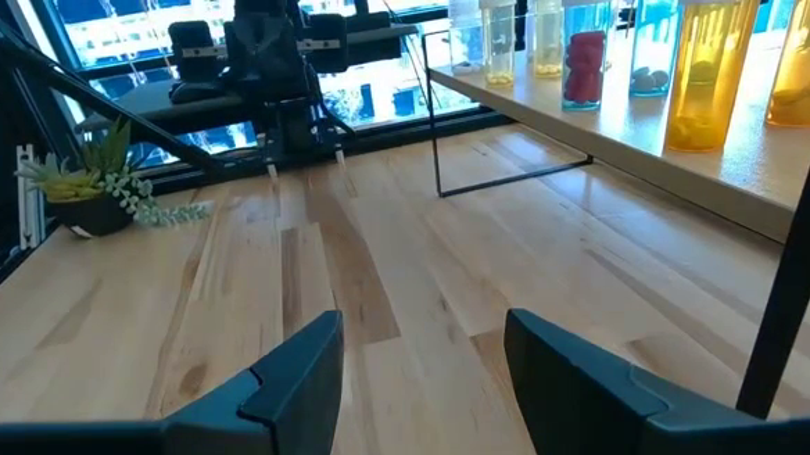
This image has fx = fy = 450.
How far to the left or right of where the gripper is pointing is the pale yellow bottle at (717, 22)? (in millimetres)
107mm to the right, roughly.
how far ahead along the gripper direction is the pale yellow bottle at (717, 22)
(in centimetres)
Still 8.3cm.
